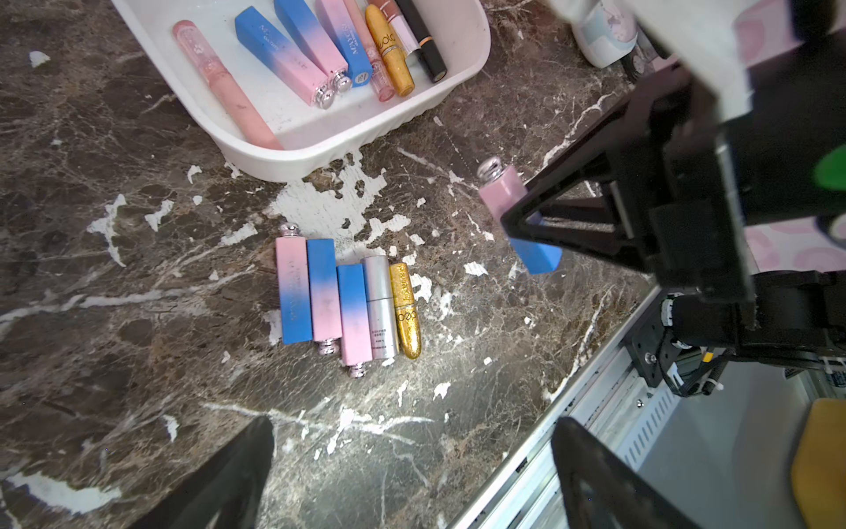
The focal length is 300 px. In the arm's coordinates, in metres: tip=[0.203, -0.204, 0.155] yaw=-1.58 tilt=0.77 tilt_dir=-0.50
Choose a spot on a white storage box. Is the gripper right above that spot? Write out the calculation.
White storage box: at (456, 26)
Going straight down, the gripper lands at: (333, 370)
Offset right in the image ≈ 0.090 m
Offset up in the image ≈ 0.286 m
Image right, in the arm's axes = (cos(yaw), sin(yaw)) = (cos(-1.58), sin(-1.58)) = (-0.009, -1.000)
Image up, in the arm's axes = (-sin(yaw), cos(yaw)) = (1.000, -0.009)
Move = offset right × image right + offset up × image up = 0.090 × (-0.009, -1.000) + 0.286 × (1.000, -0.009) = (0.285, -0.093) m
New position = tip + move = (0.203, -0.204) + (0.285, -0.093) = (0.488, -0.297) m
Distance to move = √(0.285² + (-0.093)²) = 0.300 m
Lined up (within 0.02 m)? 0.300 ≥ 0.02, so no
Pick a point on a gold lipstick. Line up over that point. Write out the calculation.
Gold lipstick: at (401, 281)
Going straight down, the gripper lands at: (333, 370)
Offset right in the image ≈ 0.047 m
Offset up in the image ≈ 0.064 m
Image right, in the arm's axes = (cos(yaw), sin(yaw)) = (cos(-1.58), sin(-1.58)) = (-0.009, -1.000)
Image up, in the arm's axes = (-sin(yaw), cos(yaw)) = (1.000, -0.009)
Move = offset right × image right + offset up × image up = 0.047 × (-0.009, -1.000) + 0.064 × (1.000, -0.009) = (0.064, -0.048) m
New position = tip + move = (0.203, -0.204) + (0.064, -0.048) = (0.267, -0.252) m
Distance to move = √(0.064² + (-0.048)²) = 0.080 m
Lined up before the move (within 0.02 m)? 0.080 ≥ 0.02, so no
